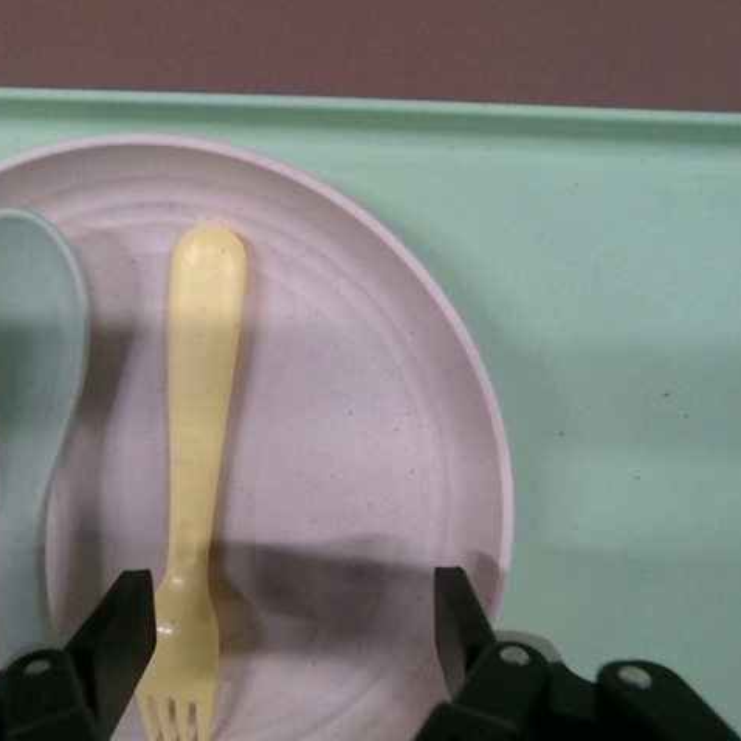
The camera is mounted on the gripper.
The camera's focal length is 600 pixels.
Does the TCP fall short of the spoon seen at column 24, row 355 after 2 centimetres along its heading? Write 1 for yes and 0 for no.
0

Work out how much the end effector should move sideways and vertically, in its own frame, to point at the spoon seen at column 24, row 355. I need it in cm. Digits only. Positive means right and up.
(-7.5, 6.4)

